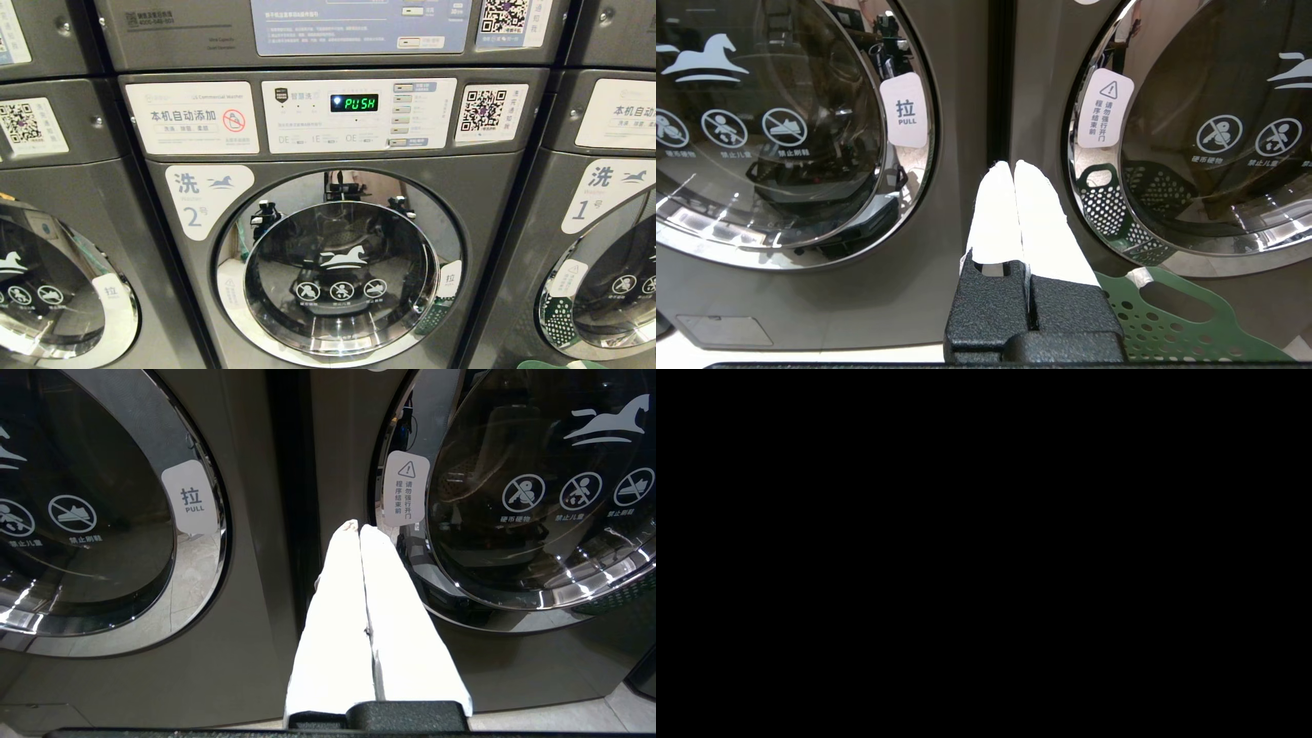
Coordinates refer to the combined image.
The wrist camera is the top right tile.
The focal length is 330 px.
At what distance from the camera does the green perforated laundry basket @ 1168,317 appear? (in centimetres) Number only.
53.1
Distance of the surface at 1088,151 from the lens? (in centimetres) Number only.
43.9
How far is the surface at 871,353 from me, looking through this camera? (in centimetres) Number only.
75.3
What is the distance between the camera and the surface at 1245,279? (in centimetres) Number only.
60.7
How far off is the surface at 736,245 from whoever took this picture? (in centimetres) Number only.
52.8
